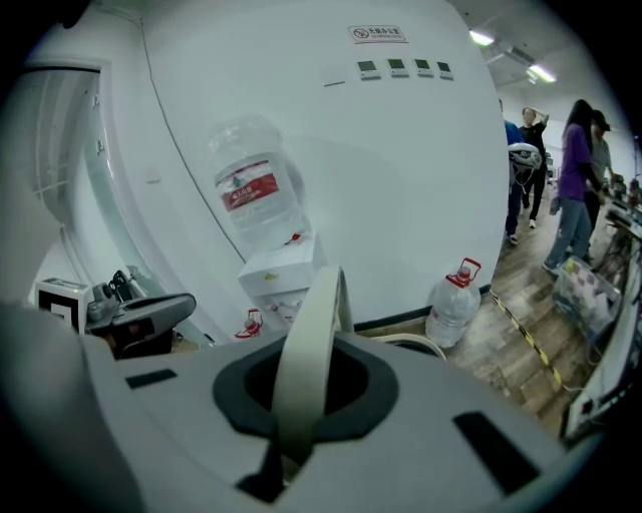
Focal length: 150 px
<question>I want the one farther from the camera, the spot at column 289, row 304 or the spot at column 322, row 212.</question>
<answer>It's the spot at column 322, row 212.</answer>
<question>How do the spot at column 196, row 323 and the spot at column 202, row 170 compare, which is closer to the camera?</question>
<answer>That's the spot at column 202, row 170.</answer>
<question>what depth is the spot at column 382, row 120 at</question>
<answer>Maybe 43.6 cm.</answer>
